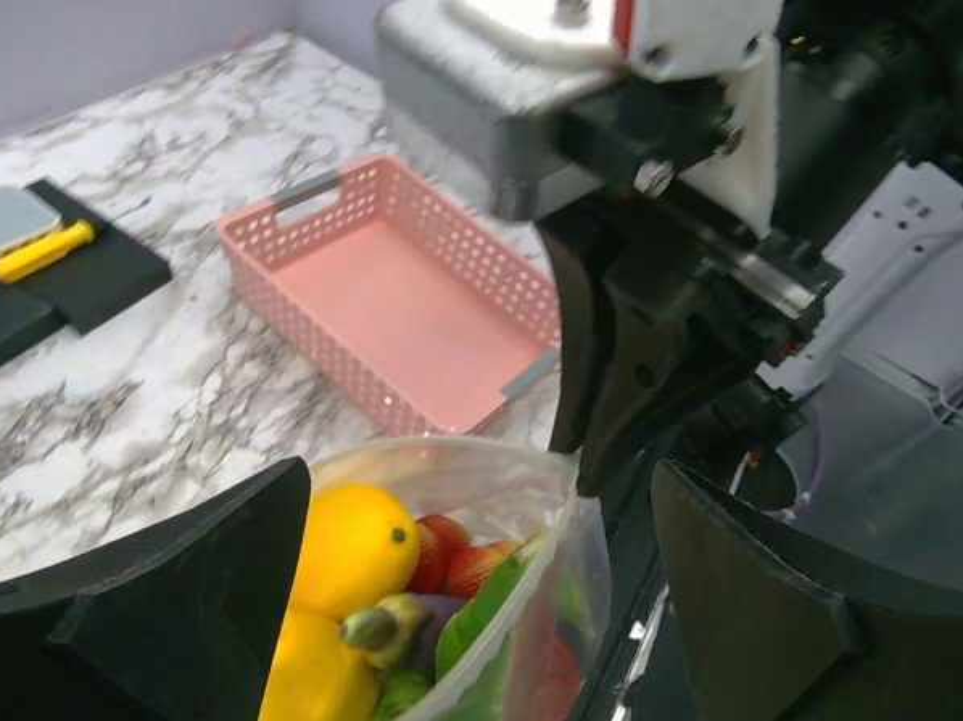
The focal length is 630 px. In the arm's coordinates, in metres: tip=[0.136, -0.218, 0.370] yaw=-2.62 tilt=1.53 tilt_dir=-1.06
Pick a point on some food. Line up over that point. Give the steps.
Food: at (361, 543)
Going straight down, the gripper lands at: (404, 646)
Offset right in the image ≈ -0.024 m
Offset up in the image ≈ 0.043 m
Image right, in the arm's axes = (cos(yaw), sin(yaw)) = (cos(-2.62), sin(-2.62)) = (-0.867, -0.498)
Image up, in the arm's axes = (-sin(yaw), cos(yaw)) = (0.498, -0.867)
Move = offset right * image right + offset up * image up = -0.024 * (-0.867, -0.498) + 0.043 * (0.498, -0.867) = (0.042, -0.025) m
Target = tip + move = (0.136, -0.218) + (0.042, -0.025) = (0.178, -0.243) m
Distance to move = sqrt(0.042^2 + (-0.025)^2) = 0.049 m
Lined up before moving (within 0.02 m)? 0.049 >= 0.02, so no
